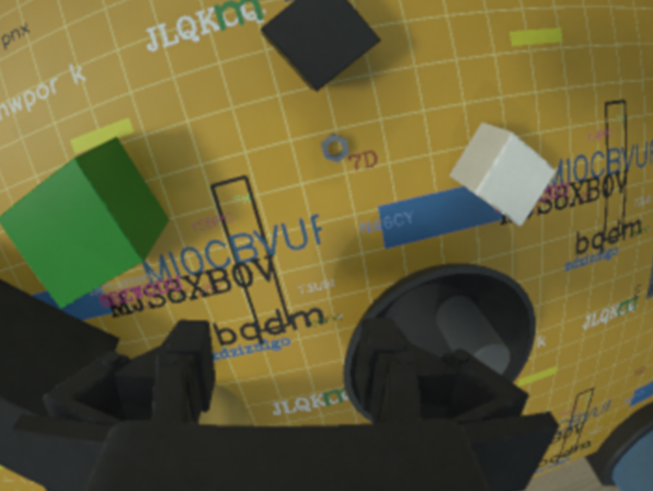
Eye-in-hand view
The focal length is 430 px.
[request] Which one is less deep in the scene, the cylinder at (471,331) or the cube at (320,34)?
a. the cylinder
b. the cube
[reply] b
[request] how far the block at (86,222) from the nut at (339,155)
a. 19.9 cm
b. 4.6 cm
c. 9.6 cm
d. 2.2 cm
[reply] c
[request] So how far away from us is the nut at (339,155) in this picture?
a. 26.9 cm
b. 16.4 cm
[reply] b
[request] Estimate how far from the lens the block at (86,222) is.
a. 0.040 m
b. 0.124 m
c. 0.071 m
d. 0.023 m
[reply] b
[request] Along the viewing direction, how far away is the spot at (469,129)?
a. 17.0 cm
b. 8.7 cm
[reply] a
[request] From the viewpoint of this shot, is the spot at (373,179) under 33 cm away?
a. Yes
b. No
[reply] a
